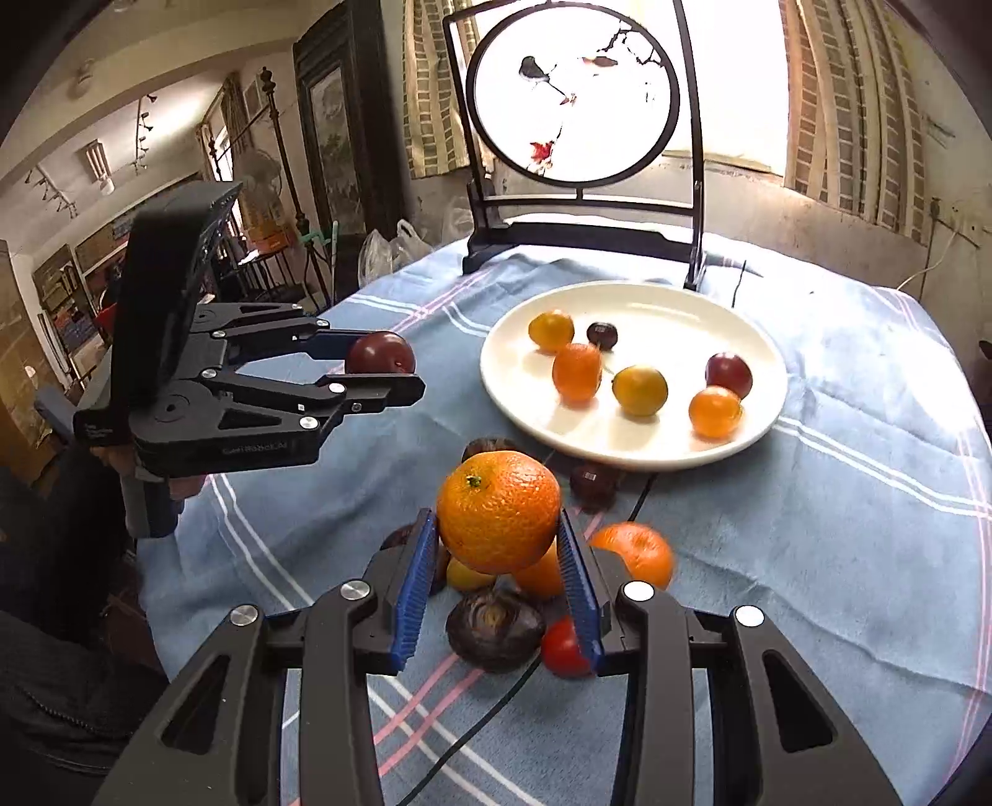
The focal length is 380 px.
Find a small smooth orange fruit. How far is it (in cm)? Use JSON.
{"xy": [576, 371], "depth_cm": 26.4}
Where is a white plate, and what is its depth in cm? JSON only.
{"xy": [669, 328], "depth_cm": 34.6}
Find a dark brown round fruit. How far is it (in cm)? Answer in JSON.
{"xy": [380, 351], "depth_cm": 18.6}
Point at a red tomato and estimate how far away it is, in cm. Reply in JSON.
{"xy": [563, 659], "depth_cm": 14.1}
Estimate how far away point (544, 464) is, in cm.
25.8
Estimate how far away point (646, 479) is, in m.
0.23
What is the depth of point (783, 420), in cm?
24.4
